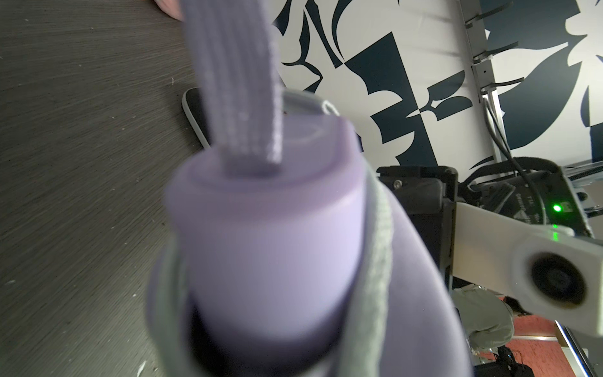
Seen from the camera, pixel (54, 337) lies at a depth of 18.0 centimeters.
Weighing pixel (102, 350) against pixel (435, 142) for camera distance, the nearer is pixel (102, 350).
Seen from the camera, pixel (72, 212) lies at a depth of 20.5 centimeters.
